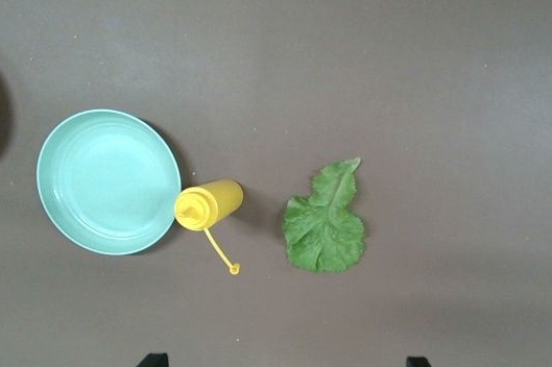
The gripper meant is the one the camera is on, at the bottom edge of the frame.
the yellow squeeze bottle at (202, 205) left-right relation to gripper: left
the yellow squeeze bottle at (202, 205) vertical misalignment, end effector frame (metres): 0.04 up
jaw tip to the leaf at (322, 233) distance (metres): 0.41
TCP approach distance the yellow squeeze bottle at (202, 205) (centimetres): 26
